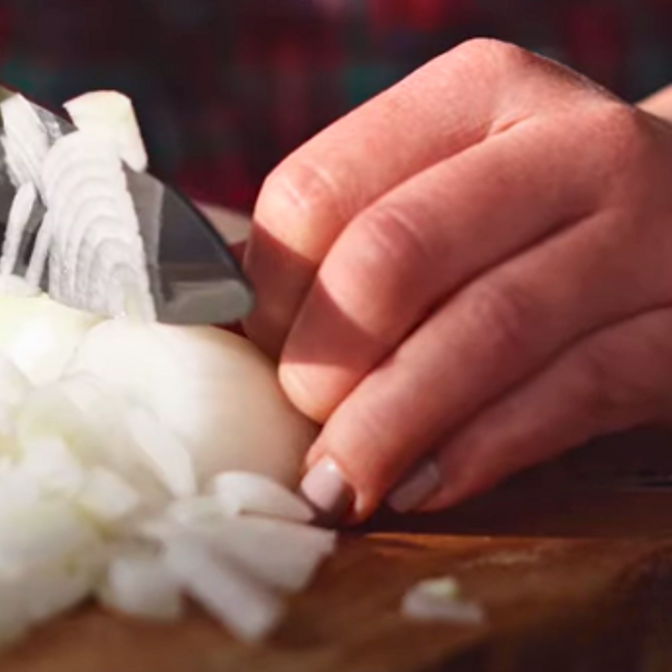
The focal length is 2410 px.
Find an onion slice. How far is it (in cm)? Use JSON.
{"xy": [95, 230], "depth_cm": 57.9}
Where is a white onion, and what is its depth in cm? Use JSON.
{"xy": [202, 394], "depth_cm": 56.8}
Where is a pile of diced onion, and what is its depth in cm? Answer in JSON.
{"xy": [32, 428], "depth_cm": 56.0}
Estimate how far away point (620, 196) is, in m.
0.576
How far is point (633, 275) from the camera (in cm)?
58.1
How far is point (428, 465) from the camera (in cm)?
57.2
